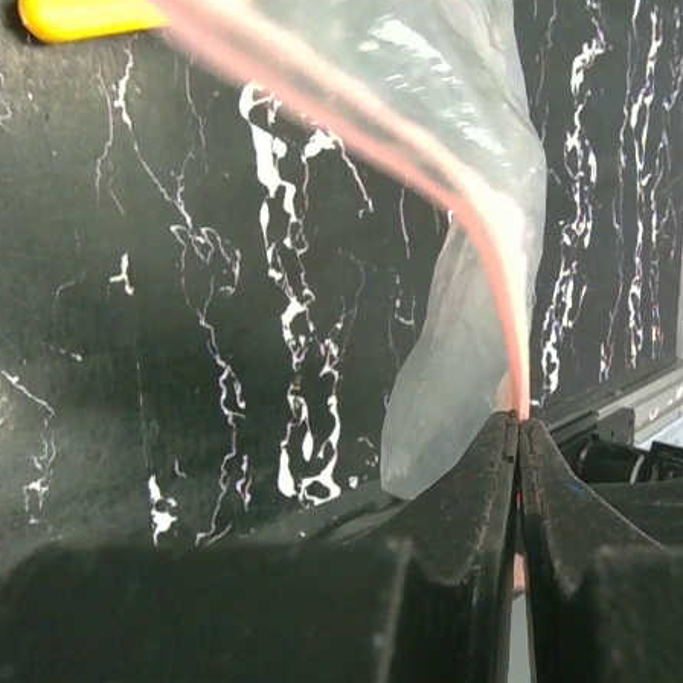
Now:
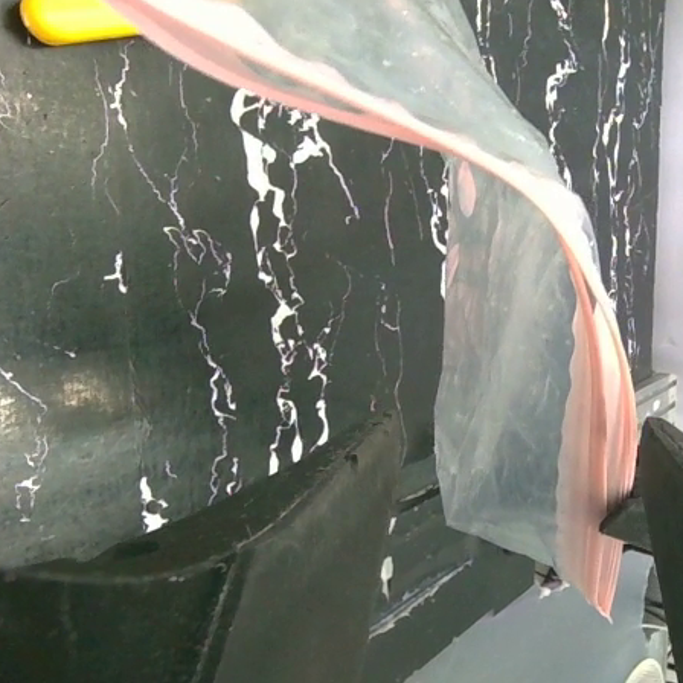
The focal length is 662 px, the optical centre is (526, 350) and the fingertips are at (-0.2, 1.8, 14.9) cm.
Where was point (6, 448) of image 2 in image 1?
[14, 452]
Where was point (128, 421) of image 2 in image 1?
[136, 422]
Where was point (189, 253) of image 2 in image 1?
[197, 252]
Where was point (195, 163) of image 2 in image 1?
[203, 160]
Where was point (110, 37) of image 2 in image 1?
[113, 33]
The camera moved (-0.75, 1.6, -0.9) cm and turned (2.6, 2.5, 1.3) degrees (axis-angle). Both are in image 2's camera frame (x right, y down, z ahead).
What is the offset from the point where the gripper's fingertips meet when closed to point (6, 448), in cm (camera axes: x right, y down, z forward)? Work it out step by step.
In image 1: (14, 452)
Lens distortion: small
Corrected for the turn = (14, 452) rotated by (-2.6, -2.5, -1.3) degrees = (-36, 500)
Shift in y = 500 − 448 = 52 px
Pixels from centre = 500 − 350 = 150 px
Depth = (focal length × move down − pixels from centre × move ahead) ÷ shift = (662 × 1.6 − 150 × (-0.9)) ÷ 52 = (1059.2 − (-135)) ÷ 52 = 1194.2 ÷ 52 = 23.0 cm
Right of the camera ≈ -18.3 cm
Down from the camera ≈ 3.5 cm
From the fingertips = (right, down, depth) − fingertips = (-18.3, 3.5, 23.0) − (-0.2, 1.8, 14.9) = (-18.1, 1.7, 8.1) cm
Between the fingers? no
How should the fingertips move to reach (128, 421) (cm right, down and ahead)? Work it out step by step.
In image 1: (136, 422)
Lens distortion: small
Corrected for the turn = (136, 422) rotated by (-2.6, -2.5, -1.3) degrees = (96, 464)
Shift in y = 464 − 421 = 43 px
Pixels from centre = 464 − 350 = 114 px
Depth = (focal length × move down − pixels from centre × move ahead) ÷ shift = (662 × 1.6 − 114 × (-0.9)) ÷ 43 = (1059.2 − (-102.6)) ÷ 43 = 1161.8 ÷ 43 = 27.0 cm
Right of the camera ≈ -16.4 cm
Down from the camera ≈ 2.9 cm
From the fingertips = (right, down, depth) − fingertips = (-16.4, 2.9, 27.0) − (-0.2, 1.8, 14.9) = (-16.2, 1.1, 12.1) cm
Between the fingers? no
